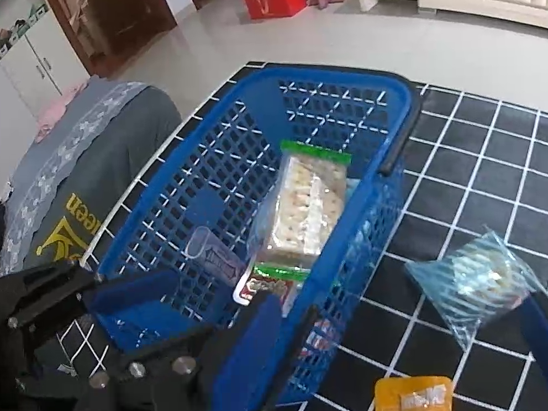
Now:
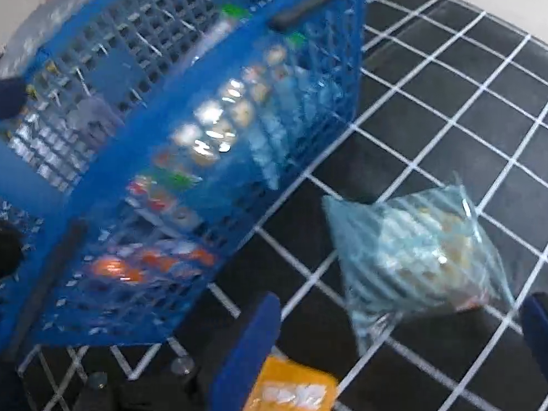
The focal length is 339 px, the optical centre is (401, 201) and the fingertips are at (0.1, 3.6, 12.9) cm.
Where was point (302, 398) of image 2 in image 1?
[431, 397]
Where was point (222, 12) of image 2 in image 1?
[280, 148]
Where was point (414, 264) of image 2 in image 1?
[480, 286]
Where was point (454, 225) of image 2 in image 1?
[496, 256]
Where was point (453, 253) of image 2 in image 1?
[501, 272]
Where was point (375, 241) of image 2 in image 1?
[453, 279]
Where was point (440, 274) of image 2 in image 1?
[497, 287]
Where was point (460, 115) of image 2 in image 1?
[472, 182]
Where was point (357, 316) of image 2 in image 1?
[455, 328]
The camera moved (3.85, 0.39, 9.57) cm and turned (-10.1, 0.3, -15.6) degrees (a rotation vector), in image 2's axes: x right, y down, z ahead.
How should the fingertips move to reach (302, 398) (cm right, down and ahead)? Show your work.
In image 1: (431, 397)
Lens distortion: too large to triangulate
Estimated depth ≈ 15.0 cm
Right of the camera ≈ -5.1 cm
Down from the camera ≈ 10.2 cm
Offset = (right, down, depth) - fingertips = (-5.1, 10.2, 15.0) - (0.1, 3.6, 12.9) = (-5.2, 6.6, 2.1) cm
Between the fingers? no
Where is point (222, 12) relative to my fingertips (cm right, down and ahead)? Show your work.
In image 1: (280, 148)
Lens distortion: too large to triangulate
Estimated depth ≈ 18.2 cm
Right of the camera ≈ -12.3 cm
Down from the camera ≈ -12.9 cm
Offset = (right, down, depth) - fingertips = (-12.3, -12.9, 18.2) - (0.1, 3.6, 12.9) = (-12.4, -16.5, 5.3) cm
Between the fingers? no
